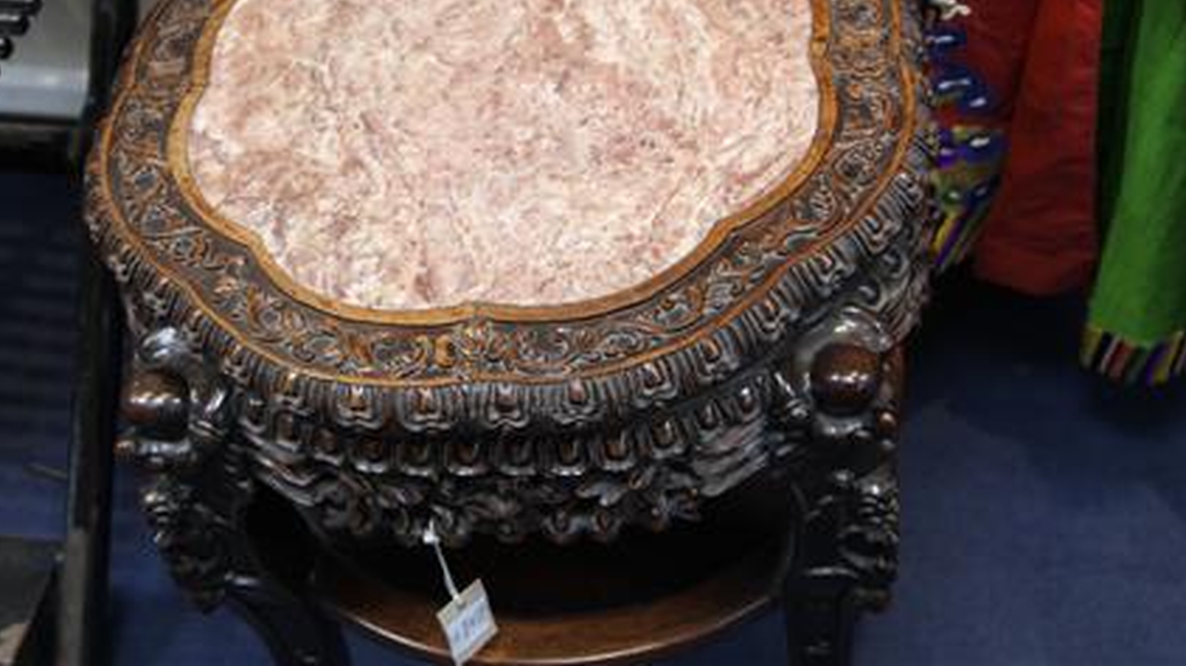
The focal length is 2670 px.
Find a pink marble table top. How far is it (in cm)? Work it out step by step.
Location: (507, 96)
Endpoints: (186, 147), (810, 40)
Size in pixels = √((810 − 186)² + (147 − 40)²) = 633 px
Physical size ≈ 32.4 cm
Depth = focal length × physical size / size in pixels = 2670 × 32.4 / 633 = 136.7 cm
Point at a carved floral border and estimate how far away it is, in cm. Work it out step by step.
Location: (501, 349)
Endpoints: (105, 257), (931, 139)
Size in pixels = √((931 − 105)² + (257 − 139)²) = 834 px
Physical size ≈ 40.2 cm
Depth = focal length × physical size / size in pixels = 2670 × 40.2 / 834 = 128.7 cm
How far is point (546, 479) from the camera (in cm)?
127.2
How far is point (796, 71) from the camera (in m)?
1.351
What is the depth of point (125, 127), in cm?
139.2
